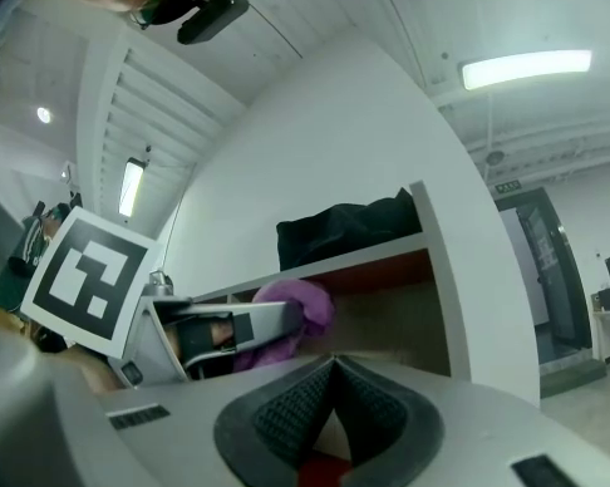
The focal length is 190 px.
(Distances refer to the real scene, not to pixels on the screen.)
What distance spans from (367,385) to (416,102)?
49.8 cm

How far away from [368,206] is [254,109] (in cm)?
136.6

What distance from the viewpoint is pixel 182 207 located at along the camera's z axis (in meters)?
1.588

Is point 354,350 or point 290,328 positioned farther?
point 354,350

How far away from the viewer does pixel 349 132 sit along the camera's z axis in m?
0.418

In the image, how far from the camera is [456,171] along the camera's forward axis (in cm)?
22.6

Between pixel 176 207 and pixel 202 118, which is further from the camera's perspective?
pixel 176 207

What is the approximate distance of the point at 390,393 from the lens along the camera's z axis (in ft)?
0.177

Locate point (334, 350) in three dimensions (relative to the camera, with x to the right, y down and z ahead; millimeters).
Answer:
(43, 168, 266)

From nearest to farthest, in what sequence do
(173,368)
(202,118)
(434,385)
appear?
(434,385), (173,368), (202,118)

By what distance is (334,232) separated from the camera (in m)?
0.210

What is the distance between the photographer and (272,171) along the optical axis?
23.34 inches

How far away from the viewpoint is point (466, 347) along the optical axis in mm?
75

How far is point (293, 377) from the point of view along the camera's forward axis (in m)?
0.074

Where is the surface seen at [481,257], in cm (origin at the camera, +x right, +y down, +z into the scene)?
(21.6, 1.4, 17.3)

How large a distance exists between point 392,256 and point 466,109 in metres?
2.122

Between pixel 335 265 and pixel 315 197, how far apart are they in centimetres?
28.5
